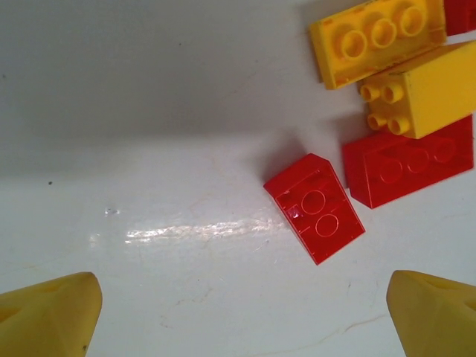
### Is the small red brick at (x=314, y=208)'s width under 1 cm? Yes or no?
no

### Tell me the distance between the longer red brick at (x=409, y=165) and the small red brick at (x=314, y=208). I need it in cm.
5.6

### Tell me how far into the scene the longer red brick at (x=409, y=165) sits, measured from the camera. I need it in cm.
15.0

